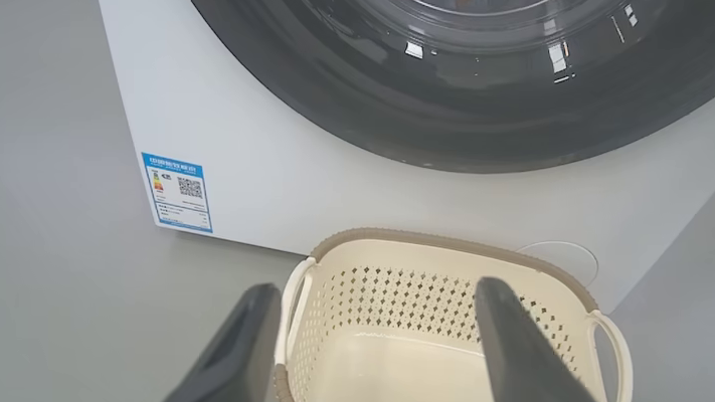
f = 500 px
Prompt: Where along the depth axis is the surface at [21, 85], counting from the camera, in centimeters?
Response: 80

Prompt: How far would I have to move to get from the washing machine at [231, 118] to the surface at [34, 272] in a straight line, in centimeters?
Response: 30

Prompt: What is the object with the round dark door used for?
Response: Washing clothes

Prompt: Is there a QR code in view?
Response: Yes, on the sticker

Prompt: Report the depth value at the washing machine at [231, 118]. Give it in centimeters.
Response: 47

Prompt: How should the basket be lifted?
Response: Grip it by its side handles and keep it level as you lift.

